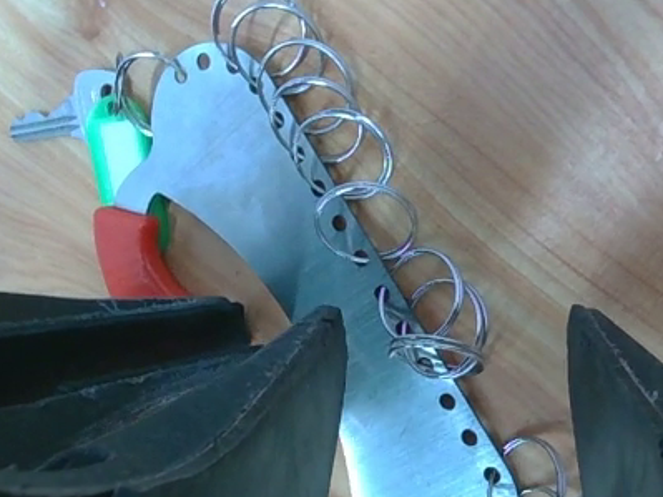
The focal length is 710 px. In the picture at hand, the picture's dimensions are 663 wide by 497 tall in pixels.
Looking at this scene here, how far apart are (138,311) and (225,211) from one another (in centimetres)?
3.9

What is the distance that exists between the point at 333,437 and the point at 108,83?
0.133 meters

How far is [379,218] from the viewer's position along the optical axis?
174 mm

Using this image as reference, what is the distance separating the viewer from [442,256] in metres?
0.166

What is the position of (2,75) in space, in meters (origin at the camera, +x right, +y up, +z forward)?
(-0.102, 0.055, 0.244)

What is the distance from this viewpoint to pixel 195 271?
212 millimetres

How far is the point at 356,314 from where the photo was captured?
0.588 feet

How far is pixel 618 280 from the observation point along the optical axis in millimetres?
144

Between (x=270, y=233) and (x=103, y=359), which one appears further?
(x=270, y=233)

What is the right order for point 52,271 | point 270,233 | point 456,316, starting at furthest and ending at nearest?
point 52,271 → point 270,233 → point 456,316

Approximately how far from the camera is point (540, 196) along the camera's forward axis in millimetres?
151

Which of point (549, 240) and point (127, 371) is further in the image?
point (127, 371)

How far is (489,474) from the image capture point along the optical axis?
0.551 feet

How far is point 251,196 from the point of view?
0.637 feet

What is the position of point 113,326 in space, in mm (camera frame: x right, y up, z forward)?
(-48, -17, 171)

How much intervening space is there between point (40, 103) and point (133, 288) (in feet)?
0.227

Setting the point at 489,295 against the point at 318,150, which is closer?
the point at 489,295

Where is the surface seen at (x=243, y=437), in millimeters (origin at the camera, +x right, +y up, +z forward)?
(-10, -22, 86)

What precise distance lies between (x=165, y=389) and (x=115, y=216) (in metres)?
0.067

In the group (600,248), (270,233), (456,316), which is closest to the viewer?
(600,248)

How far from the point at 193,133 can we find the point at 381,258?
65 millimetres

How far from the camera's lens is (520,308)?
0.516 feet

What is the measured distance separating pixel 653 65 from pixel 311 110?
8.3 cm
